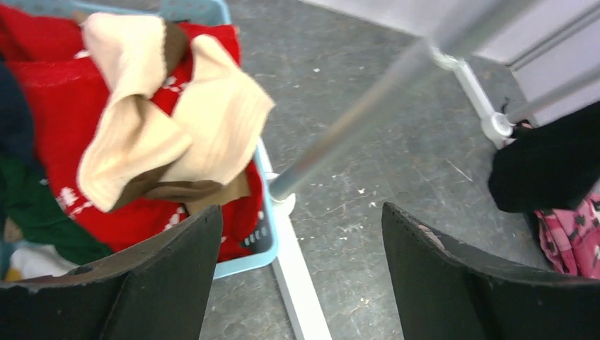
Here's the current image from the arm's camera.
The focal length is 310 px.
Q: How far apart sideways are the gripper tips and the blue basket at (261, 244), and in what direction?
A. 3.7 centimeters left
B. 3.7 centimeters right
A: A. 3.7 centimeters left
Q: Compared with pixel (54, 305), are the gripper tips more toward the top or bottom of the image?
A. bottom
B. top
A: B. top
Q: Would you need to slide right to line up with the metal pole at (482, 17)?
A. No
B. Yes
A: B. Yes
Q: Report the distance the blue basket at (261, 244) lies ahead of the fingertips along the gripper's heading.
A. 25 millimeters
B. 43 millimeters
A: B. 43 millimeters
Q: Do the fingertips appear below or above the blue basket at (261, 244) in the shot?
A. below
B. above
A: B. above
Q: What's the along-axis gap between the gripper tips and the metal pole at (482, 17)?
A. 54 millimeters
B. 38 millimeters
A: A. 54 millimeters
